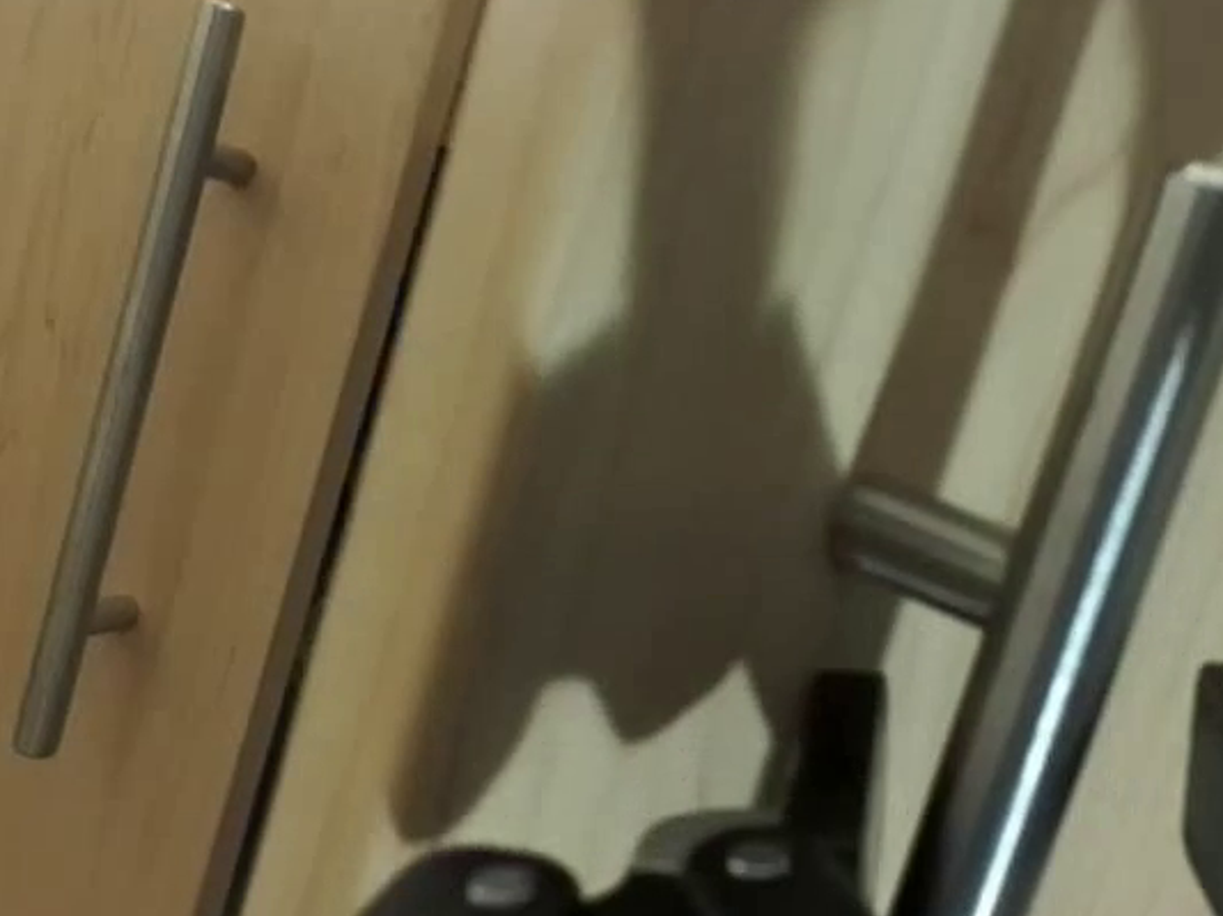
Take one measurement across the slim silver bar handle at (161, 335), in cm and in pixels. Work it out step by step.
True size: about 19.9 cm
Opposite edges: (56, 752), (242, 20)
Apparent size = sqrt((242 - 56)^2 + (752 - 20)^2) = 755 px
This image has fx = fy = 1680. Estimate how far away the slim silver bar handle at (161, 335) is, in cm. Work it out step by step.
Depth = focal length * true size / apparent size = 1680 * 19.9 / 755 = 44.3 cm
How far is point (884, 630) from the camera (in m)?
0.175
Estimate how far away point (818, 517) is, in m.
0.165
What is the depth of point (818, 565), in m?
0.167
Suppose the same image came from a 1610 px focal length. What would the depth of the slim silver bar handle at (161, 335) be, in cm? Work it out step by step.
Depth = focal length * true size / apparent size = 1610 * 19.9 / 755 = 42.4 cm
